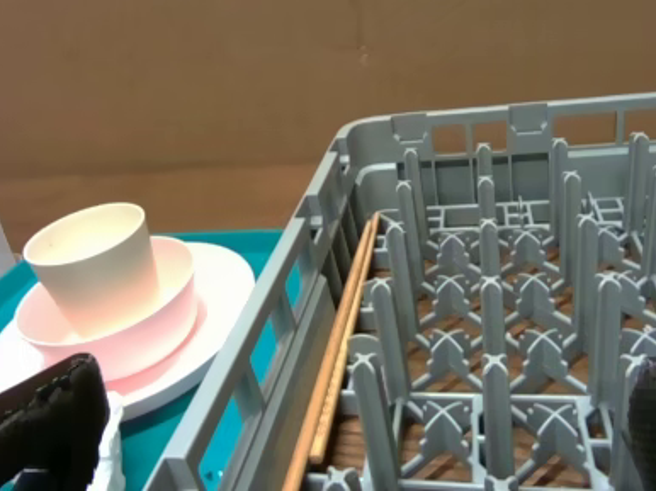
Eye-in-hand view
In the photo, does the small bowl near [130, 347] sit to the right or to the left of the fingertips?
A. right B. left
B
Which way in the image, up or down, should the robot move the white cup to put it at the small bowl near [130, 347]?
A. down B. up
A
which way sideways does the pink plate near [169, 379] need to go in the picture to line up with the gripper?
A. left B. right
B
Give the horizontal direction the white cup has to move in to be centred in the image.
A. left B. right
B
